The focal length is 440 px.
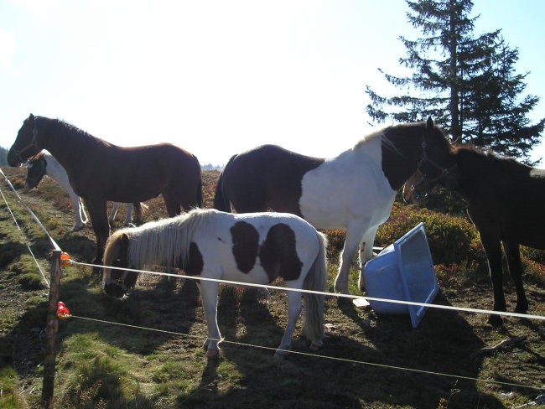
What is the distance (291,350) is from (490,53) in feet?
62.4

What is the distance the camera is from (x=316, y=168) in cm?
746

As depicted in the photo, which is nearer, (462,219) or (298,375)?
(298,375)

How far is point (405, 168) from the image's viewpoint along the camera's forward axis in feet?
23.8

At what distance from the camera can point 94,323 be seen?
6.01 metres

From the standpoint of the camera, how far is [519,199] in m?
6.05

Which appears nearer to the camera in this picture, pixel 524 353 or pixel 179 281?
pixel 524 353

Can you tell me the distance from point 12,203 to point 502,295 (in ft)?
51.5

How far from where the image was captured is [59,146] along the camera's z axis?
8617 mm

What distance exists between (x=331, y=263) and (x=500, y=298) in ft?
12.8

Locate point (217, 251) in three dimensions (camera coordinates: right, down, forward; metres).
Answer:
(-0.65, 0.55, 5.20)

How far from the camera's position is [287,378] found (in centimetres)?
462

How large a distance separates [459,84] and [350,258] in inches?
596

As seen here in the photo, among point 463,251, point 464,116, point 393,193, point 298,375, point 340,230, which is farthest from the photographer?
point 464,116

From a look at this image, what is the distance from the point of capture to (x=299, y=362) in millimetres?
5027

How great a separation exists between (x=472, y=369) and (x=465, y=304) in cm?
247

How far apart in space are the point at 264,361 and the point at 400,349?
176 cm

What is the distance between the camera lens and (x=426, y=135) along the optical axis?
23.1ft

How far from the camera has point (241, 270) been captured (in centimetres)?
525

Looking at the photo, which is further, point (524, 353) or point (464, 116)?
point (464, 116)

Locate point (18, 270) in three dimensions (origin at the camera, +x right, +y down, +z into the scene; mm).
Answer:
(-4570, 1186, 7879)

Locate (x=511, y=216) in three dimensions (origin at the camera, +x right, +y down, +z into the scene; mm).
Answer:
(3334, 169, 6090)

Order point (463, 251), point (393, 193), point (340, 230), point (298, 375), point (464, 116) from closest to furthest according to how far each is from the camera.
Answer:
point (298, 375) → point (393, 193) → point (463, 251) → point (340, 230) → point (464, 116)
